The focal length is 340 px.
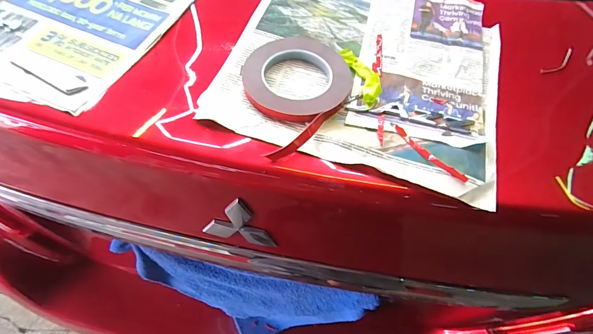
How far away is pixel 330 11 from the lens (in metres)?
0.474

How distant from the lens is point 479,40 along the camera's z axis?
18.13 inches

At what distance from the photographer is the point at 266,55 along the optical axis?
1.338 feet

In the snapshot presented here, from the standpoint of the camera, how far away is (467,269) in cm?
115.9

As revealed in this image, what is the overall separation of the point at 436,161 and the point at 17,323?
1.590 metres

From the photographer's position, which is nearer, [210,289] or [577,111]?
[210,289]

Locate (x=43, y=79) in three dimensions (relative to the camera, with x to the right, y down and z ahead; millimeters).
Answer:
(-288, -99, 383)

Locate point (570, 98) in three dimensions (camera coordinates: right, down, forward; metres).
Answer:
(1.140, -0.285, 1.439)

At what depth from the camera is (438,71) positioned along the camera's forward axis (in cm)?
42.9

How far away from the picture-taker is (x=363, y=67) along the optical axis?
42.2cm

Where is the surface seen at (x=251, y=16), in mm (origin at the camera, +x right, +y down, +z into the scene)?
(-61, -202, 458)

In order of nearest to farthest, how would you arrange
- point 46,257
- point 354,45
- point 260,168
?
point 260,168
point 354,45
point 46,257

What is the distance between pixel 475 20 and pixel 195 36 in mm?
380

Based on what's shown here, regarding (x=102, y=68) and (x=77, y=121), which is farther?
(x=102, y=68)

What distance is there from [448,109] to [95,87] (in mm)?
405

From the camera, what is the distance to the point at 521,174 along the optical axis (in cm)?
136.9

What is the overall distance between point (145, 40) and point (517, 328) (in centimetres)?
71.9

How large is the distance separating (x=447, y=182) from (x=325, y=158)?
121 millimetres

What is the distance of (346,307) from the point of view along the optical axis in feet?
1.832

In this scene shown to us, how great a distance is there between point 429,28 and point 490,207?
0.864ft

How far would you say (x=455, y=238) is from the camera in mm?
1180

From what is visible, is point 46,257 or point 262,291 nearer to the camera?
point 262,291

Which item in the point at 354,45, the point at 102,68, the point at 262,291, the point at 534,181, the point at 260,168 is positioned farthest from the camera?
the point at 534,181
